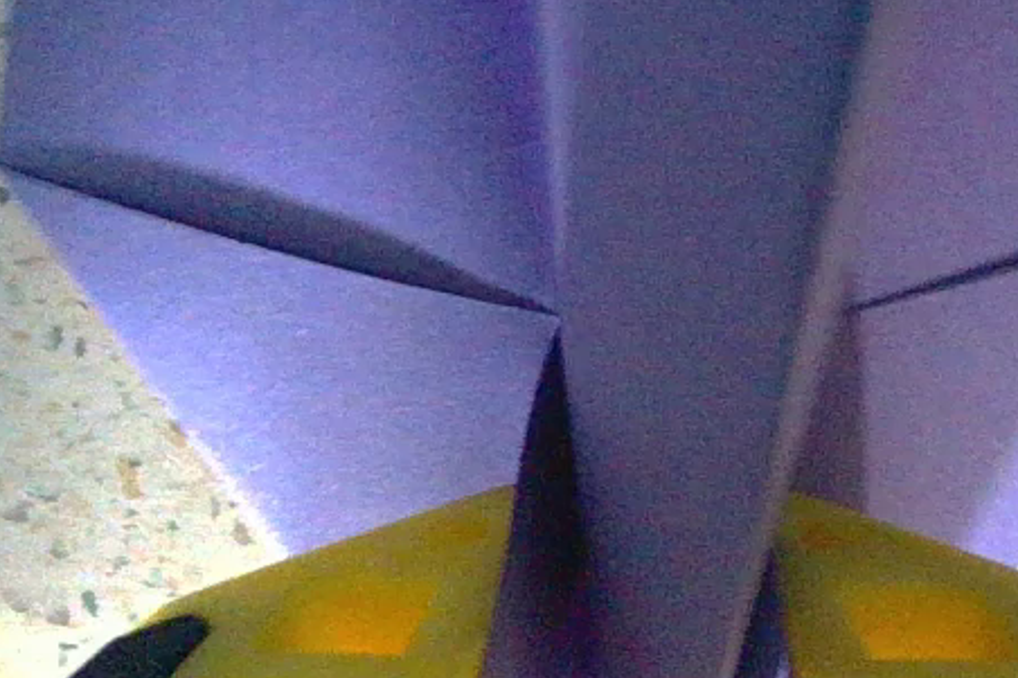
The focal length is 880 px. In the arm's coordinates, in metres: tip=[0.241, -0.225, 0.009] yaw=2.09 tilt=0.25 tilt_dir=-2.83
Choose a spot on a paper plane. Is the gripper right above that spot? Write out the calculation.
Paper plane: pixel (649, 122)
Spot straight below the gripper: (637, 532)
Gap right in the picture ≈ -0.001 m
Gap up in the picture ≈ 0.045 m
Picture right, in the arm's axes = (cos(yaw), sin(yaw)) = (cos(2.09), sin(2.09)) = (-0.496, 0.868)
Picture up, in the arm's axes = (-sin(yaw), cos(yaw)) = (-0.868, -0.496)
Move = gap right × picture right + gap up × picture up = -0.001 × (-0.496, 0.868) + 0.045 × (-0.868, -0.496) = (-0.039, -0.023) m
New position = tip + move = (0.241, -0.225) + (-0.039, -0.023) = (0.202, -0.248) m
Distance to move = √((-0.039)² + (-0.023)²) = 0.045 m
Lined up (within 0.02 m)? 0.045 ≥ 0.02, so no
